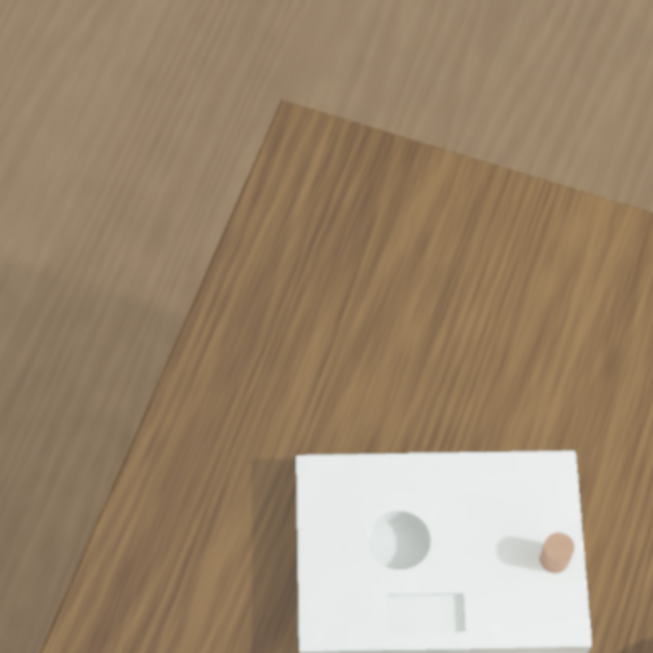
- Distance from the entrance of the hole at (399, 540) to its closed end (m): 0.016 m
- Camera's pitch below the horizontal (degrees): 63 degrees
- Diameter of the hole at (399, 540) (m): 0.037 m
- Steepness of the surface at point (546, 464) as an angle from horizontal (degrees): 0 degrees
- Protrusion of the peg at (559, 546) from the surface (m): 0.022 m
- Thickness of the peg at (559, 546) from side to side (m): 0.018 m
